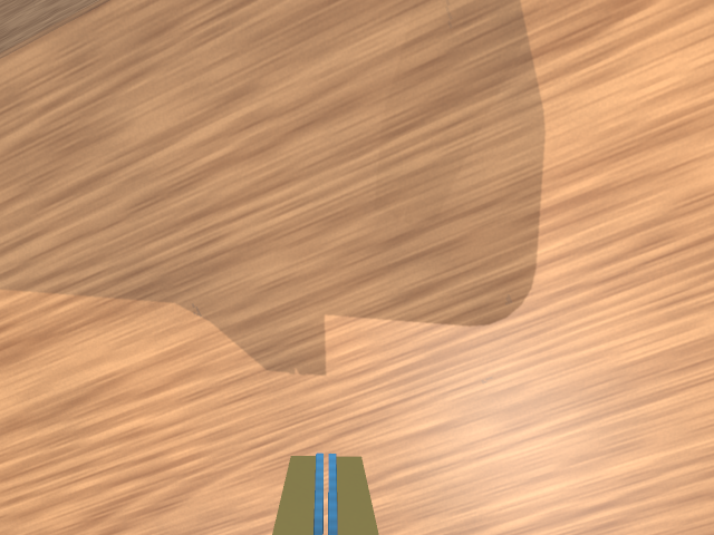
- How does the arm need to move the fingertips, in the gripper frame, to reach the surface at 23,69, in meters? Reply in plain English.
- Expressed in the hand's own frame, the displacement to the surface at 23,69 is 0.081 m left, 0.087 m up and 0.058 m forward.
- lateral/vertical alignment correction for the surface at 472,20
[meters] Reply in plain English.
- The sideways and vertical offset from the gripper's axis to the surface at 472,20 is 0.035 m right and 0.099 m up.
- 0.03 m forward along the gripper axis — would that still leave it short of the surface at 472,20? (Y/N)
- Y
